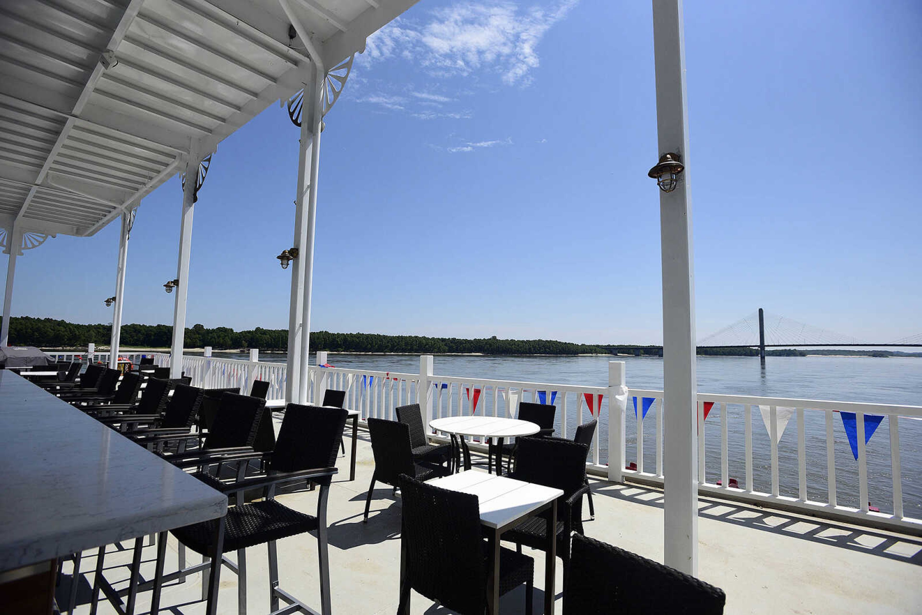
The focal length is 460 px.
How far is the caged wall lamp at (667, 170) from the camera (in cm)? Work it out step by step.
Opposite edges: (680, 157), (657, 185)
Real span ≈ 18.8 cm
Span in the image = √((680 − 657)² + (185 − 157)²) = 36 px
Depth = focal length × real span ÷ span in the image = 460 × 18.8 ÷ 36 = 240.2 cm
